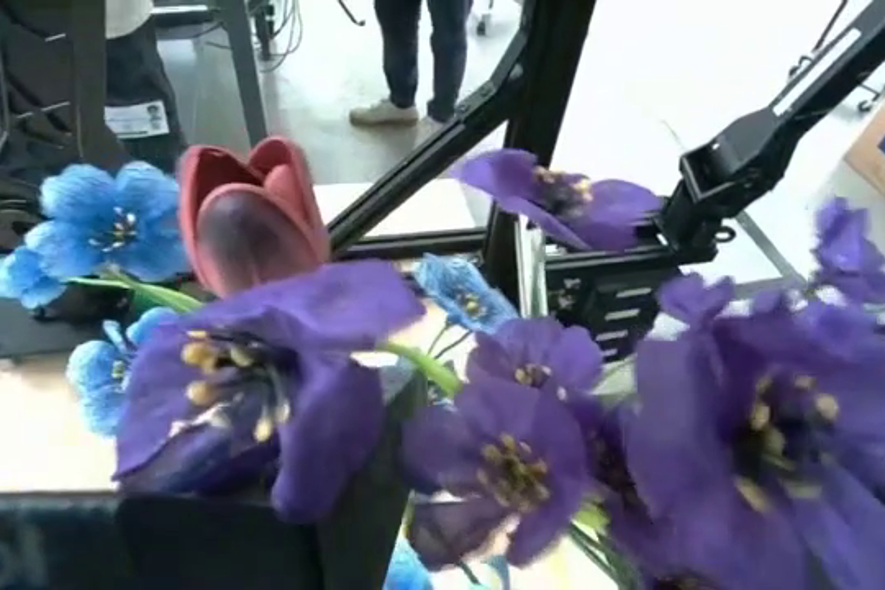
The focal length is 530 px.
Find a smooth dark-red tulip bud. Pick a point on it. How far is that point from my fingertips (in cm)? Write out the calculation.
Where the fingertips would meet: at (572, 392), depth ≈ 11.0 cm
Smooth dark-red tulip bud: at (246, 210), depth ≈ 12.0 cm
Ahead = object depth - fingertip depth = 12.0 - 11.0 = 1.0 cm
Right of the fingertips ≈ -7.3 cm
Down from the fingertips ≈ -3.9 cm
Total distance = sqrt(ahead^2 + right^2 + down^2) = sqrt(1.0^2 + (-7.3)^2 + (-3.9)^2) = 8.3 cm
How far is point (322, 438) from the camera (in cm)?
6.8
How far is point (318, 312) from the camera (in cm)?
7.5
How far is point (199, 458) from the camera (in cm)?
6.3
